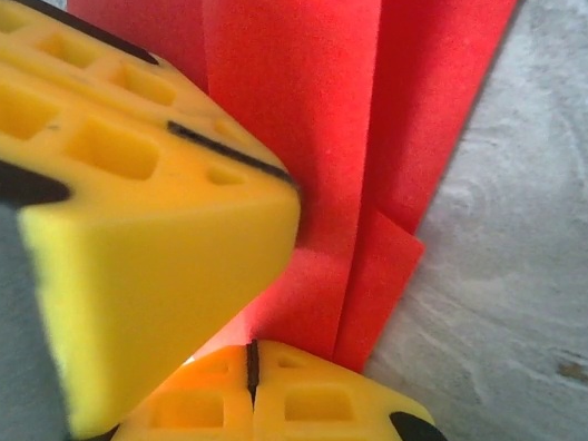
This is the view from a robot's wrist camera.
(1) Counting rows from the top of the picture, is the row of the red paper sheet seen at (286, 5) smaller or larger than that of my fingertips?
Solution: Smaller.
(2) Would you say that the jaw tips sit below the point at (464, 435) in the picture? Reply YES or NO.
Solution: NO.
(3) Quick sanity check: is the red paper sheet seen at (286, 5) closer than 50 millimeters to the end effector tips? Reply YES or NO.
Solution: NO.
